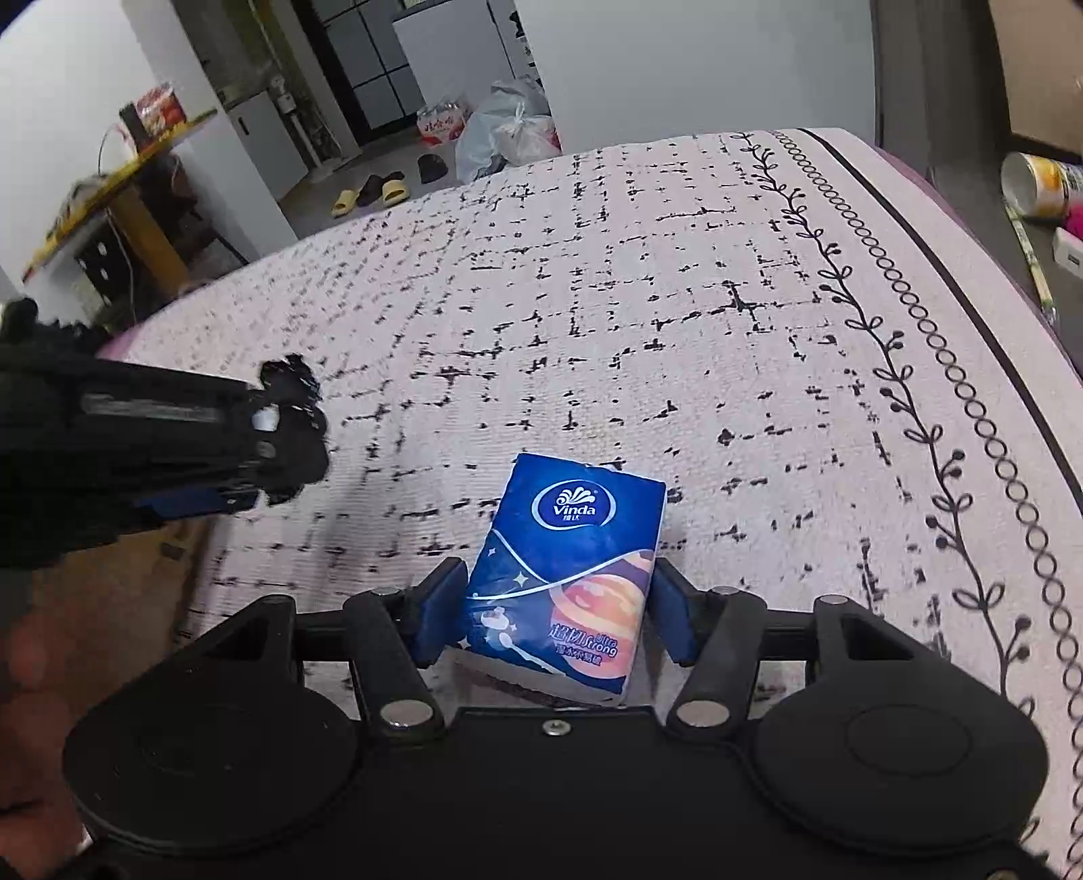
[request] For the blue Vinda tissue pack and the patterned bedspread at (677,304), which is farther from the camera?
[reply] the patterned bedspread
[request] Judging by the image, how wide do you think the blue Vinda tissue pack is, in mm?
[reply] 44 mm
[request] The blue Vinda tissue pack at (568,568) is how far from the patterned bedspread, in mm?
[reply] 167 mm
